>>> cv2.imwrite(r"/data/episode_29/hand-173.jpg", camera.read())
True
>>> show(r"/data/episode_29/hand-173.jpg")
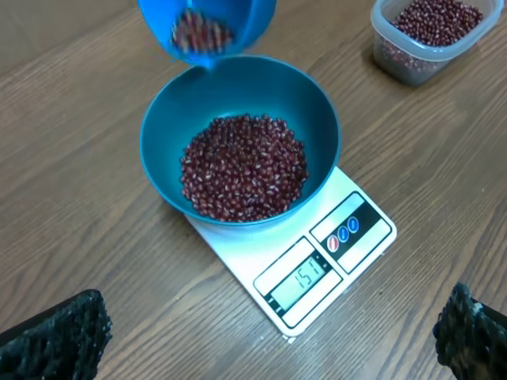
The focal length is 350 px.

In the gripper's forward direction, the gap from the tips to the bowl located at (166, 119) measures 9.6 inches.
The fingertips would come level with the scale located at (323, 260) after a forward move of 7.9 inches.
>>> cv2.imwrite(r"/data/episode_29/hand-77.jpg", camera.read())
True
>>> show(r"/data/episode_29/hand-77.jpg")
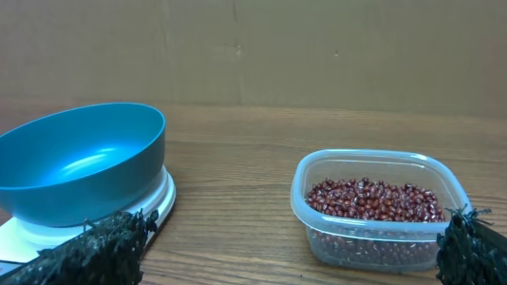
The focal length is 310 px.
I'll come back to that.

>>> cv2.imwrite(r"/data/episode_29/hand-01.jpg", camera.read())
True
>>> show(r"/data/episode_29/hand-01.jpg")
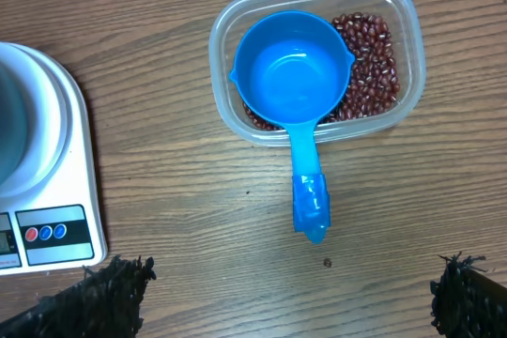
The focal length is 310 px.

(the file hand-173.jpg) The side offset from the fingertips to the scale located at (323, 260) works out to 1.6 inches right.
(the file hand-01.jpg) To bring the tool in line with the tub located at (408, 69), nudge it right.
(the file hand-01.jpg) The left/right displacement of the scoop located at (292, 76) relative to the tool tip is 0.1 inches left.
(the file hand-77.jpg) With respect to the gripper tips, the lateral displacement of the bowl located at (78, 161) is 10.6 inches left.
